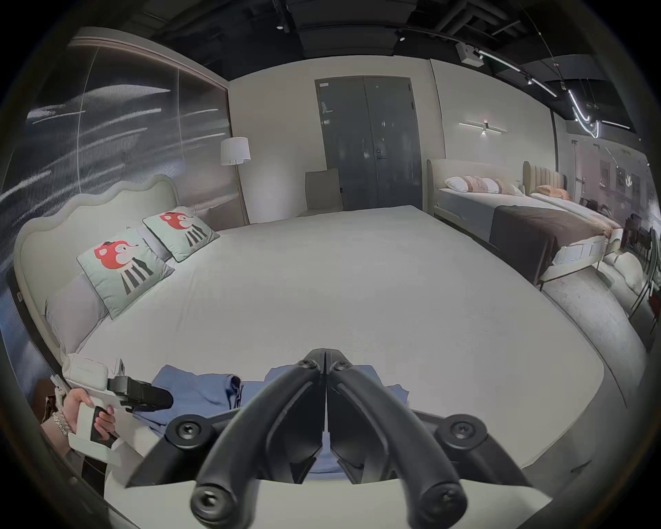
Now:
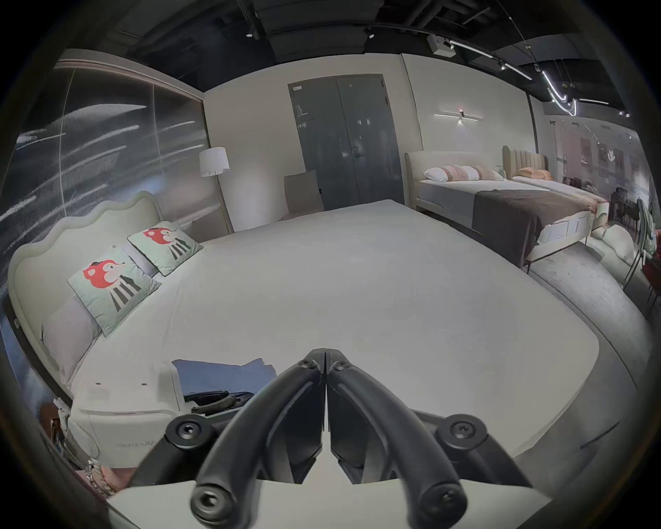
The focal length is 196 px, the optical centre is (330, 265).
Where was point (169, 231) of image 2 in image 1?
[186, 216]
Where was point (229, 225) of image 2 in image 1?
[246, 216]
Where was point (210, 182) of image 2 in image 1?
[229, 171]
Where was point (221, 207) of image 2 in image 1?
[238, 197]
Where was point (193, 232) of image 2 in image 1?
[210, 220]
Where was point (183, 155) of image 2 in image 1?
[205, 143]
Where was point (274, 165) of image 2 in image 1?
[295, 160]
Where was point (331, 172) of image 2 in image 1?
[351, 172]
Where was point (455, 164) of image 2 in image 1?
[476, 175]
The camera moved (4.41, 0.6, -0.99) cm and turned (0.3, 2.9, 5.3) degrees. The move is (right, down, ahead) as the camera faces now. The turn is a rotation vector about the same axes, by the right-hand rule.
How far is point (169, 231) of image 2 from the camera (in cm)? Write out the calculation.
Match in image 1: (186, 216)
Lens distortion: too large to triangulate
Estimated depth ≈ 104.5 cm
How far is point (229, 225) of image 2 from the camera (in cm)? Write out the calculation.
Match in image 1: (246, 216)
Lens distortion: too large to triangulate
Estimated depth ≈ 275.1 cm
